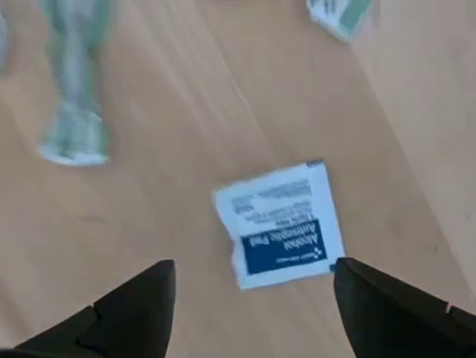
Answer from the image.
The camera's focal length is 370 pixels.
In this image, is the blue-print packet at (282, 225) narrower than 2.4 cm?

no

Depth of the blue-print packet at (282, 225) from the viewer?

0.160 m

